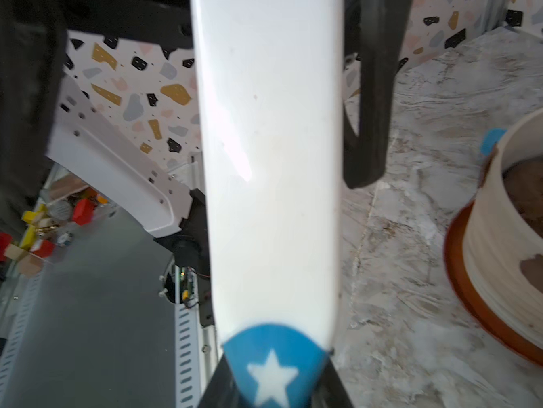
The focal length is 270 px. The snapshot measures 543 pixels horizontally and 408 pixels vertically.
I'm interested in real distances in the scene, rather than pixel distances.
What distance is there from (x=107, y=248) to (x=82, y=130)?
16.69 inches

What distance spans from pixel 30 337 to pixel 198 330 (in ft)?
1.237

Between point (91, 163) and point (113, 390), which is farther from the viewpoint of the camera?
point (113, 390)

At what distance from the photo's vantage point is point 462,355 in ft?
1.034

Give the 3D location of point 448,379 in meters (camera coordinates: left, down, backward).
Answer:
(-0.201, 0.184, -0.308)

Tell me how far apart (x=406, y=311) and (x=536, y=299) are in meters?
0.149

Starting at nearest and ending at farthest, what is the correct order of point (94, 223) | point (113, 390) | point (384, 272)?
1. point (384, 272)
2. point (113, 390)
3. point (94, 223)

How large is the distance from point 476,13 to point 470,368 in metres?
0.723

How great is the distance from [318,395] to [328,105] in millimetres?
65

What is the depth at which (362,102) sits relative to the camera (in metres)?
0.092

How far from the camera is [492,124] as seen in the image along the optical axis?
46.9cm

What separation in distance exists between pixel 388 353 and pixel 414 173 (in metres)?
0.278

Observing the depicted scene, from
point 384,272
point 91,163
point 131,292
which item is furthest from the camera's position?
point 131,292

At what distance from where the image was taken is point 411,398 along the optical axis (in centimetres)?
31.0

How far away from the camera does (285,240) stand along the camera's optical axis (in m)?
0.062

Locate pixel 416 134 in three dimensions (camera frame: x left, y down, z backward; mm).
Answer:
(-279, -124, -513)

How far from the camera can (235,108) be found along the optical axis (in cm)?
6.1

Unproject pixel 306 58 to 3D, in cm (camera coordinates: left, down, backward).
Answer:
(-0.8, -3.0, -5.8)

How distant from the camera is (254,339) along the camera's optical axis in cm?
6.5

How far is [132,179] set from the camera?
12.40 inches

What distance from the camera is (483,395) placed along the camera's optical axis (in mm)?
292

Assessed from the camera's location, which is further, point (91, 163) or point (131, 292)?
point (131, 292)

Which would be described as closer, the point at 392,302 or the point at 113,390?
the point at 392,302
